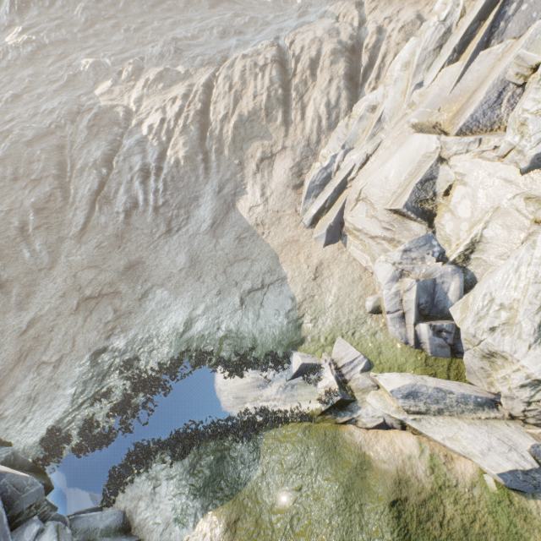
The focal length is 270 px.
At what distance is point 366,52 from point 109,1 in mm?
75393

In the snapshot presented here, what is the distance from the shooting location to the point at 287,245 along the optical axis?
18.8 metres

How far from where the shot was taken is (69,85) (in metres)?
45.0

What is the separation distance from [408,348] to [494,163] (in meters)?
8.41

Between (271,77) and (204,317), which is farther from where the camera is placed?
(271,77)

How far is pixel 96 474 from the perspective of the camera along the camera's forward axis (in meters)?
12.1

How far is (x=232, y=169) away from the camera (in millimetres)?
25359

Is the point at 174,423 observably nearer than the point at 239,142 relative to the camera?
Yes

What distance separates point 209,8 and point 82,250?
69.9m

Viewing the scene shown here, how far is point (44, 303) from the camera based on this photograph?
21.1 meters

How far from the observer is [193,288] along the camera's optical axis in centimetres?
1925

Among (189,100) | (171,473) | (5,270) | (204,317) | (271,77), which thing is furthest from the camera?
(189,100)

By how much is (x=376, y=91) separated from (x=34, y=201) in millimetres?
33705

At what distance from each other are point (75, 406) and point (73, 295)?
9070mm

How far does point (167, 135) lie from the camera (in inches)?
1176

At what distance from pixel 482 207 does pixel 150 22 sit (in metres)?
78.2

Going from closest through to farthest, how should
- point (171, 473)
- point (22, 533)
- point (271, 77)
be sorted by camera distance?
point (22, 533)
point (171, 473)
point (271, 77)

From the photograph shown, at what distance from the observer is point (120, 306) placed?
1953cm

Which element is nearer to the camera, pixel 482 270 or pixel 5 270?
pixel 482 270

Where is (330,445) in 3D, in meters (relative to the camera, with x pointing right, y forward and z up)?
(2.05, 9.30, -6.00)

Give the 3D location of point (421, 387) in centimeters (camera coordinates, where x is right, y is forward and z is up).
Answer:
(534, 958, -415)

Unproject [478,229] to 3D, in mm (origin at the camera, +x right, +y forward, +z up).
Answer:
(8510, 11047, 1674)

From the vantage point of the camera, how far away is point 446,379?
10.2 metres
